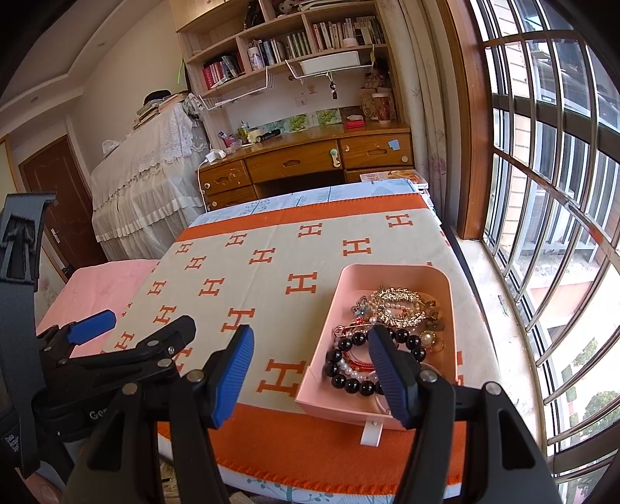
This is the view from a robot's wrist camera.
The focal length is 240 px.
Question: Find the real distance, not the image one, between pixel (381, 296) and pixel (491, 221). I need it in feet. Just the number.
Answer: 2.6

Question: Pixel (431, 349) is it farther from camera than pixel (235, 197)? Reply YES or NO.
Answer: NO

Question: Pixel (169, 225) and pixel (143, 220): distance? I need it in feet. Just the number.
Answer: 0.8

Question: I'd like to know which is nearer the camera: pixel (169, 225) or pixel (491, 221).
Answer: pixel (491, 221)

Question: depth from camera for pixel (350, 99)
I need it in feet. Just the number.
Answer: 4.0

Question: Taking 0.48 ft as the threshold, is pixel (381, 296) beyond it from the camera? Reply YES or NO.
Answer: YES

Question: Estimate how far from the lens pixel (143, 220) is. I need it in feet. Just the number.
Answer: 4.5

Question: Kindly provide the distance between pixel (431, 349) and pixel (350, 99). I need it in feet. Just the number.
Answer: 5.0

